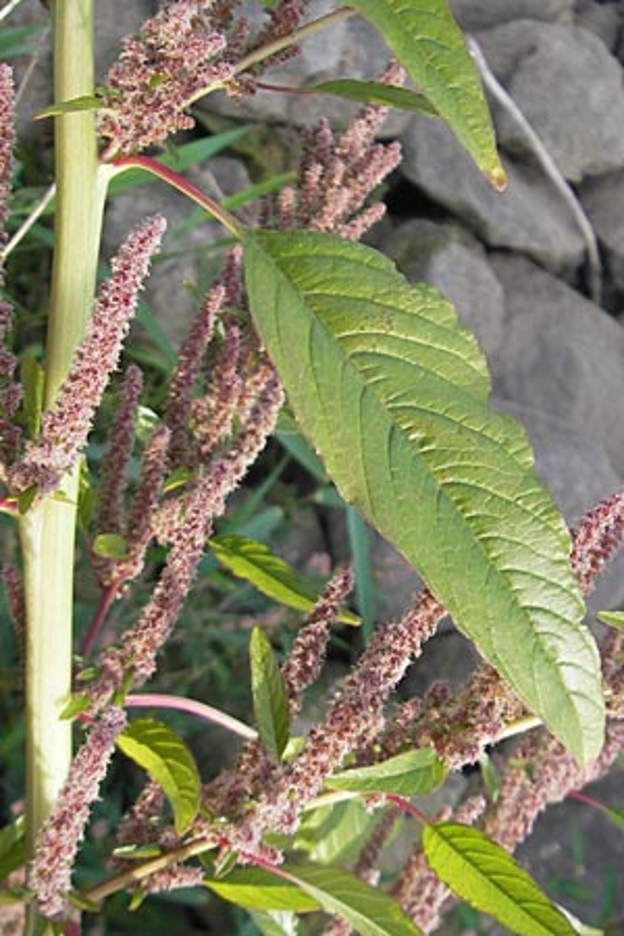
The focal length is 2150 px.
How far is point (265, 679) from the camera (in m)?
0.590
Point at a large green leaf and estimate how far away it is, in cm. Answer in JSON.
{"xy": [431, 460], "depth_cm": 46.4}
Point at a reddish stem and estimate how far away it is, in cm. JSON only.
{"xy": [182, 188], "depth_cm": 52.9}
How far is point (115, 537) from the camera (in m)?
0.601
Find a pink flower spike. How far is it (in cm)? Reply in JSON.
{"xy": [90, 367], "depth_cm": 50.8}
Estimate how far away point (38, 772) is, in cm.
59.6
